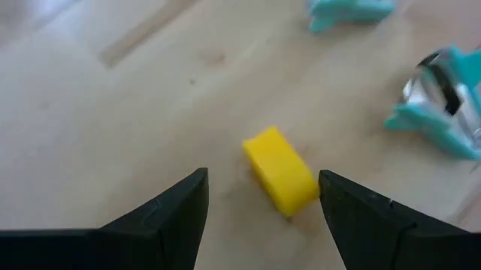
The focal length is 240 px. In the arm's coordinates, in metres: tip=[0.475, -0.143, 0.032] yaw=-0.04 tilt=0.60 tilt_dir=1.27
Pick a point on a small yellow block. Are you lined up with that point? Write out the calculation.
Small yellow block: at (280, 170)
Where the gripper would land if lowered straight down: (248, 183)
Gap right in the picture: about 0.013 m
Gap up in the picture: about 0.006 m
Picture right, in the arm's axes = (cos(yaw), sin(yaw)) = (cos(-0.04), sin(-0.04)) = (0.999, -0.040)
Picture up, in the arm's axes = (-sin(yaw), cos(yaw)) = (0.040, 0.999)
Move = gap right * picture right + gap up * picture up = 0.013 * (0.999, -0.040) + 0.006 * (0.040, 0.999) = (0.013, 0.005) m
Goal = tip + move = (0.475, -0.143) + (0.013, 0.005) = (0.488, -0.138) m
Length of the move = sqrt(0.013^2 + 0.005^2) = 0.014 m
Lined up (within 0.02 m)? 0.014 < 0.02, so yes
